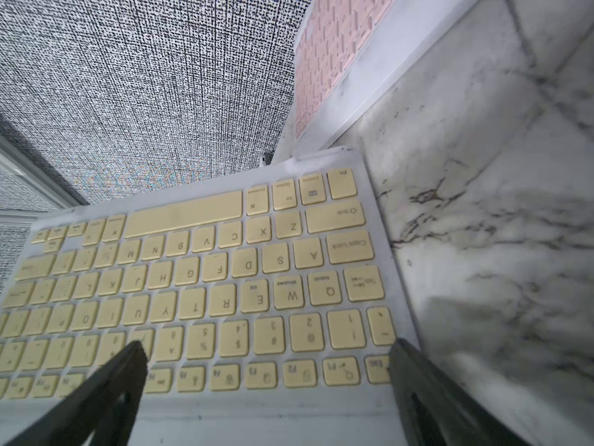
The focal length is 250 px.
Camera-to-surface at (282, 78) range? (in cm) A rough figure will do. Format: JSON Answer: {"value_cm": 34}
For the log: distance between the surface at (413, 369) and the surface at (315, 161)? (in cm) A rough figure will do. Format: JSON Answer: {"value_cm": 10}
Give me the depth of the surface at (413, 369). (in cm) A rough figure will do. Format: JSON Answer: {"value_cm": 9}
How far away from the viewer does the surface at (427, 362) sit? (in cm) A rough figure will do. Format: JSON Answer: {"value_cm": 9}
Tell me if the surface at (413, 99) is nearer to the camera than 4 cm. Format: JSON Answer: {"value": false}
Estimate depth: the surface at (498, 26). (in cm) A rough figure will do. Format: JSON Answer: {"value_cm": 7}
